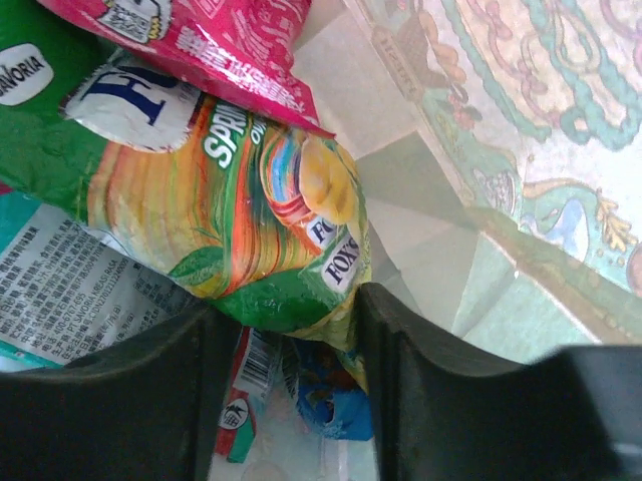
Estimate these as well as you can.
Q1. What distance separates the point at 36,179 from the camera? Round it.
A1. Approximately 4 inches.

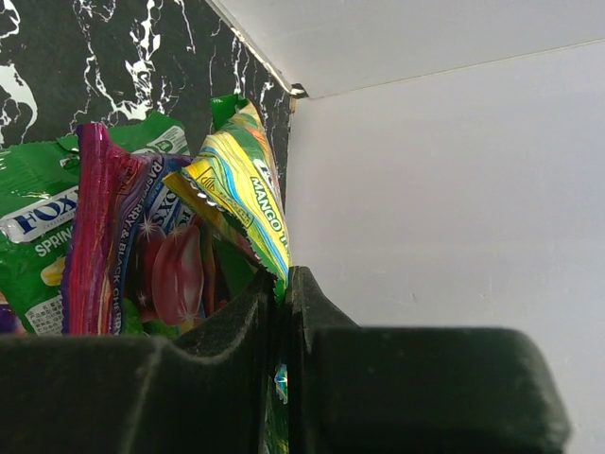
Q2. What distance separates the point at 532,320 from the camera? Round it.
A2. Approximately 15 inches.

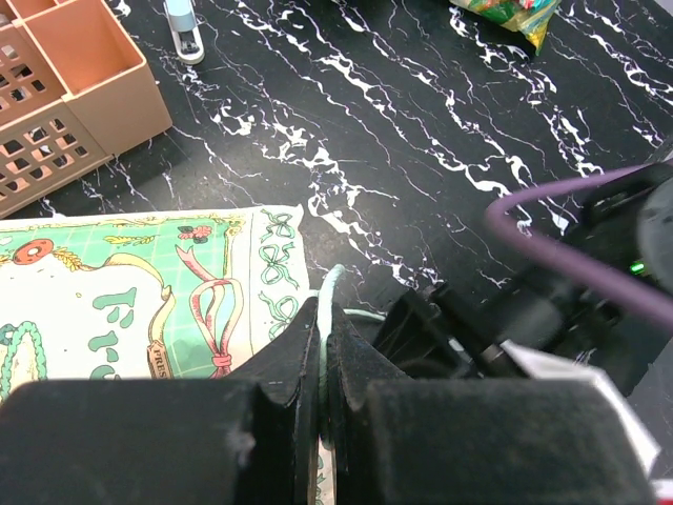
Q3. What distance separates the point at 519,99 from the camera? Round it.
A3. Approximately 18 inches.

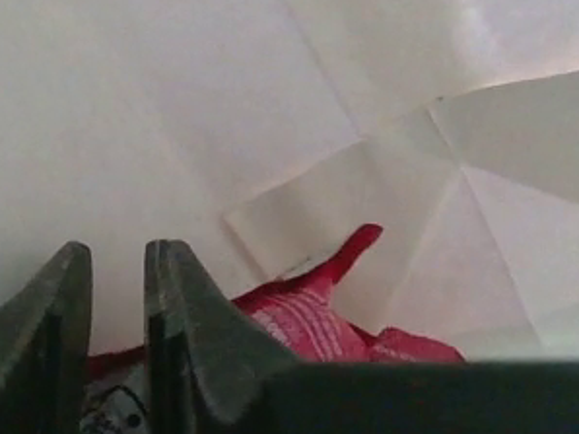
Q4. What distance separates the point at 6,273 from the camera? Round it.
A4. Approximately 5 inches.

